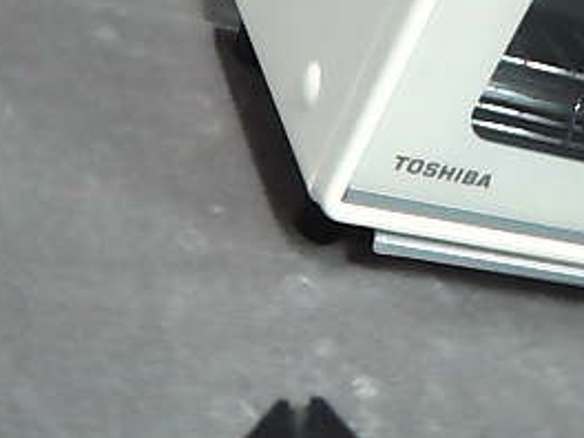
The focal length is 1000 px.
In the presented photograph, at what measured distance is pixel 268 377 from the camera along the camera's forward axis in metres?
0.328

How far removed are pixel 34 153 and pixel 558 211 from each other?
204 millimetres

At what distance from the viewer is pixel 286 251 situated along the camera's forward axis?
390 millimetres

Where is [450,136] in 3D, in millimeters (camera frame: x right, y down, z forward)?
(57, -30, 358)

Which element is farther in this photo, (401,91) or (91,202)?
(91,202)

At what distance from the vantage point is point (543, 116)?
1.190 ft

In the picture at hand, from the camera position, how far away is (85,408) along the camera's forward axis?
290 mm

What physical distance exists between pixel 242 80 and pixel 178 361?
8.28 inches

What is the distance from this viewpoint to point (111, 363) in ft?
1.010

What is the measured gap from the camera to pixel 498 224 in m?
0.392

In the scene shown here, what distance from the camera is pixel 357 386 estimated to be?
0.341 meters

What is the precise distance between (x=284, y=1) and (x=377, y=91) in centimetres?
10.4

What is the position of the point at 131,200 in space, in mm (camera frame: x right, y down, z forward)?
(-61, -7, 380)

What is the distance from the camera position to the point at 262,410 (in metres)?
0.316

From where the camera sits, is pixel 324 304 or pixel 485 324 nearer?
pixel 324 304

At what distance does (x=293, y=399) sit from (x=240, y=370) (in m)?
0.019

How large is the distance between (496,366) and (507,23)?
5.11 inches

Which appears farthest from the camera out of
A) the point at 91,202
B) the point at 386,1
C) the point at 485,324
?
the point at 485,324

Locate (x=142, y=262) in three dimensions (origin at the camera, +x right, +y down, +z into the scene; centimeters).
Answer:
(-5.2, 1.5, 35.3)

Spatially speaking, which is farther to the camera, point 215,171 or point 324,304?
point 215,171

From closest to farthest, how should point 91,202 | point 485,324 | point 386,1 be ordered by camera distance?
point 386,1, point 91,202, point 485,324

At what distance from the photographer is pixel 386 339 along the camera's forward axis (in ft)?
1.204

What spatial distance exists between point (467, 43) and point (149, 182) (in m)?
0.137
